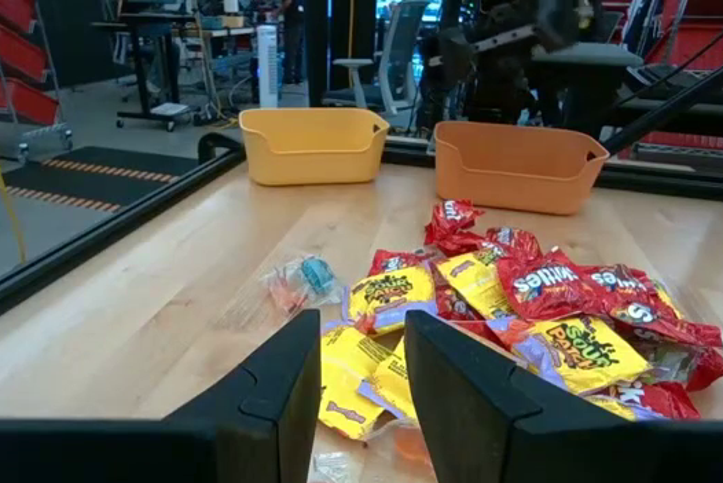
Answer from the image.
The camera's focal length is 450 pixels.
If my eyes are on the candy at (351,352) and I'm where the camera is, should I glance left or right to spot the red sweet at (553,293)?
right
If the candy at (351,352) got shoved away from the red sweet, would it move to the right from the camera's view?
no
